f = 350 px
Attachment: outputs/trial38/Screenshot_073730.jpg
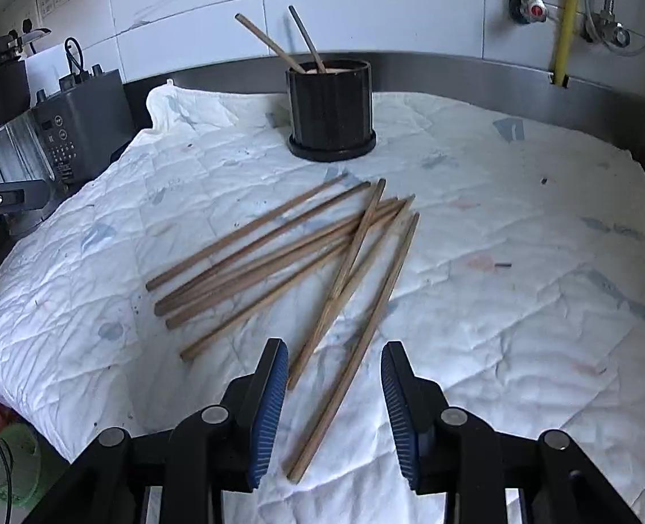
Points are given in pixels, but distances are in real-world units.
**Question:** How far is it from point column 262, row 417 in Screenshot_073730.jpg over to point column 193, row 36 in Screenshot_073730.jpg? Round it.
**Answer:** About 25 inches.

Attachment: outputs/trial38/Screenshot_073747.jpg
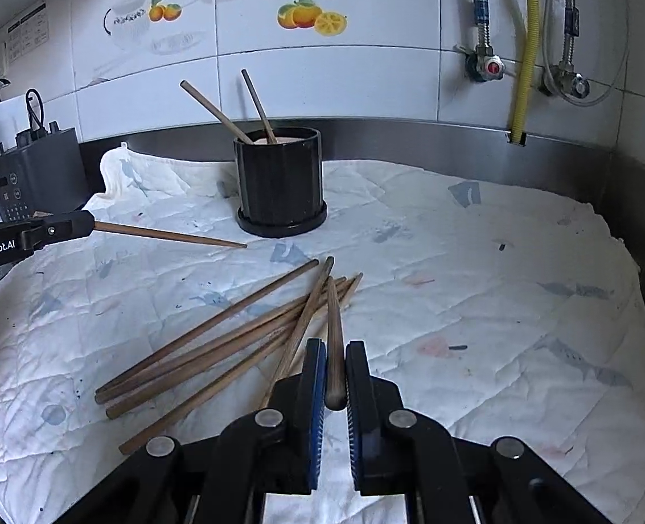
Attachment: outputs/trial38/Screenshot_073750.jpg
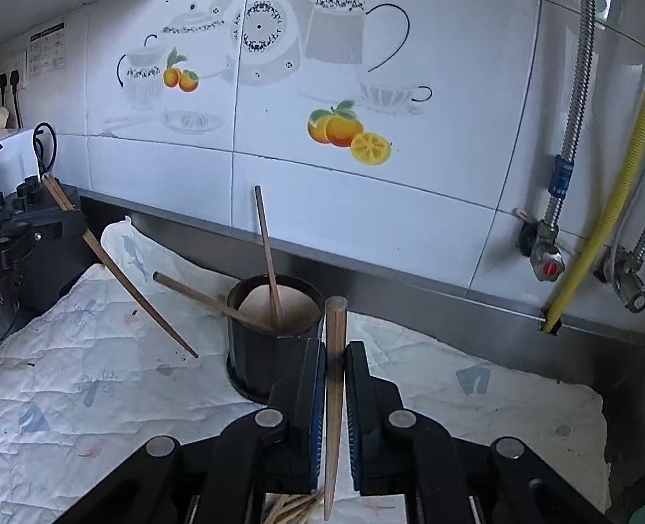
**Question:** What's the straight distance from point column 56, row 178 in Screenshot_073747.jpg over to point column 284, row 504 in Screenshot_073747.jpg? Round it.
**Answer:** About 22 inches.

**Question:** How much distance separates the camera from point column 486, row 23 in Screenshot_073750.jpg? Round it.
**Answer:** About 11 inches.

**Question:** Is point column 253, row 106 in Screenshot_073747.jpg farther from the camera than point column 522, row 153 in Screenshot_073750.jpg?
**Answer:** Yes.

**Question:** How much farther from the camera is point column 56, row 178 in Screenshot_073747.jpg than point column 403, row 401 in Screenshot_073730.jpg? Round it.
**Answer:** 14 inches.

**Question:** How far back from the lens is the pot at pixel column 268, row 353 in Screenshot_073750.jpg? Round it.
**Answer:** About 13 inches.

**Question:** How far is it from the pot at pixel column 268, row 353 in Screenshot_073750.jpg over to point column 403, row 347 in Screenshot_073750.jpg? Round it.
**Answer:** About 7 inches.

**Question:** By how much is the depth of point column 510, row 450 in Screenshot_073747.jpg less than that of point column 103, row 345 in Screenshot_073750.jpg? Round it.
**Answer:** 13 inches.

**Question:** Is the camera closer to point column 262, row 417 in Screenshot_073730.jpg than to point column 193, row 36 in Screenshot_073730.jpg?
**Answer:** Yes.

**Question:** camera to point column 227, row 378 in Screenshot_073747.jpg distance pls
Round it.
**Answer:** About 9 inches.

